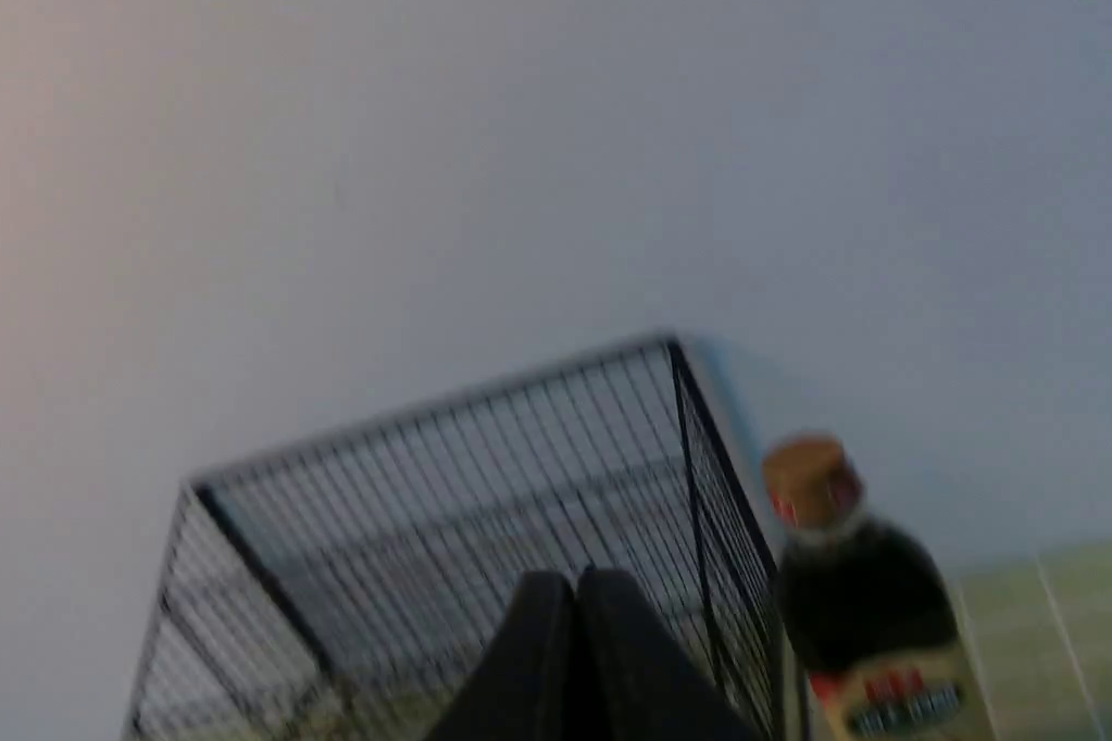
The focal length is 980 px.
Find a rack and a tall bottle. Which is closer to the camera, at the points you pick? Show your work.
Rack: pixel (480, 491), depth ~ 66.4 cm
Tall bottle: pixel (859, 610), depth ~ 39.0 cm
Depths: 39.0 < 66.4
Closer to the camera: tall bottle
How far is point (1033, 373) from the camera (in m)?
0.56
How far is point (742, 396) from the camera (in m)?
0.60
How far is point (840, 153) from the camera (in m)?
0.52
